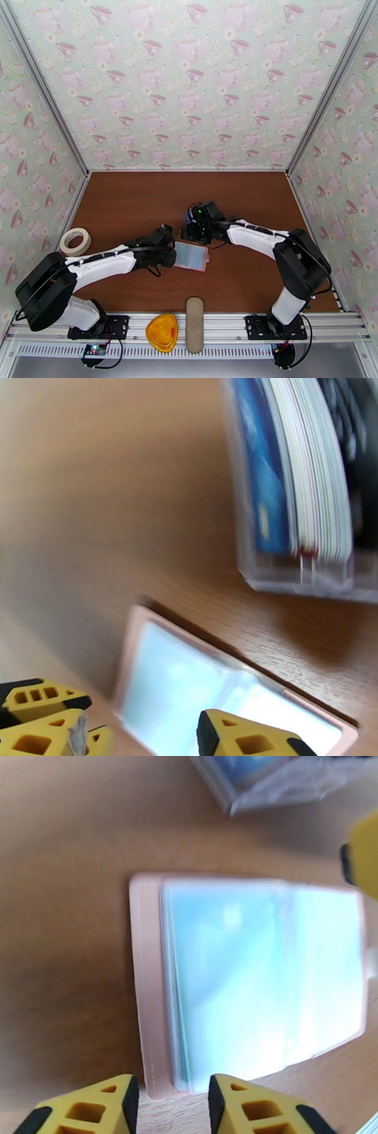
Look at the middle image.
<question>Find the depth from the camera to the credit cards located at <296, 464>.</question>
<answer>Approximately 0.056 metres</answer>
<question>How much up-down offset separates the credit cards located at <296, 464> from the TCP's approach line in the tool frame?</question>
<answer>Up: 0.087 metres</answer>
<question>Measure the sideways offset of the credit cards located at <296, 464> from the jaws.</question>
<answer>Right: 0.036 metres</answer>
